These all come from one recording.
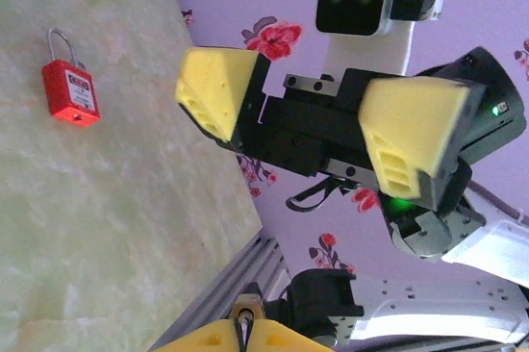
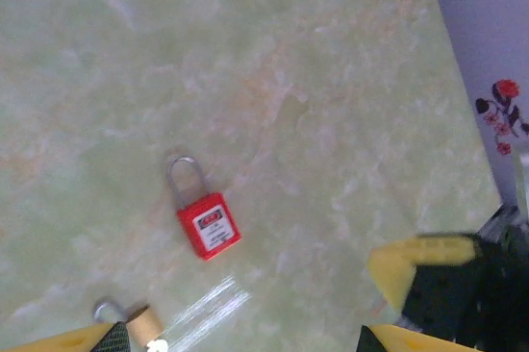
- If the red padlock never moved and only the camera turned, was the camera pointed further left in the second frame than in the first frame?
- Yes
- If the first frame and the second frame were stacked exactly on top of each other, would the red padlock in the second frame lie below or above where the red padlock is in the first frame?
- Below
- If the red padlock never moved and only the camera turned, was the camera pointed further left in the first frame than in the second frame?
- No
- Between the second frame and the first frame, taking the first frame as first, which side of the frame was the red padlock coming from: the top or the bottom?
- The top
